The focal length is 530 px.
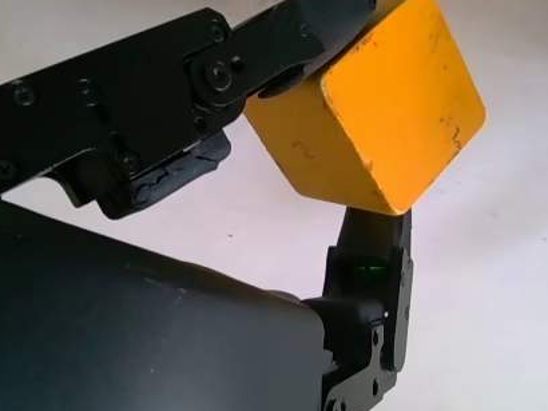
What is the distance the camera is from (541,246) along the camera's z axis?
0.979 feet

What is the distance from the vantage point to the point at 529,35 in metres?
0.20

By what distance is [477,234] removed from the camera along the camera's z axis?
0.992 ft

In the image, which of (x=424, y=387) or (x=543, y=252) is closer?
(x=543, y=252)

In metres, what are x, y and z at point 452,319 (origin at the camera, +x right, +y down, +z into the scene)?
(0.130, 0.083, 0.385)

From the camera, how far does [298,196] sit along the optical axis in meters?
0.31

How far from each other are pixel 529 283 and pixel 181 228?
0.757 ft

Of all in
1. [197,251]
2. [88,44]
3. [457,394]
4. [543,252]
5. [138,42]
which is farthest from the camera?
[457,394]

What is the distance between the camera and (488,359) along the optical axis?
1.378ft

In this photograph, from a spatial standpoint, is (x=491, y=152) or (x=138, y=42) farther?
(x=491, y=152)

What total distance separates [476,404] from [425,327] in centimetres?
15.2

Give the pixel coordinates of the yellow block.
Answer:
(381, 102)

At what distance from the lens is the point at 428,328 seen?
0.41 metres

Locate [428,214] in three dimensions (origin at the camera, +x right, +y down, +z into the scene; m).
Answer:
(0.088, 0.005, 0.298)

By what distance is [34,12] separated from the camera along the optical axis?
241 mm

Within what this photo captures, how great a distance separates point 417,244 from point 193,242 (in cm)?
15.7

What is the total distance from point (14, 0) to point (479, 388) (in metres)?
0.46

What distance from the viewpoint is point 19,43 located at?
257 millimetres
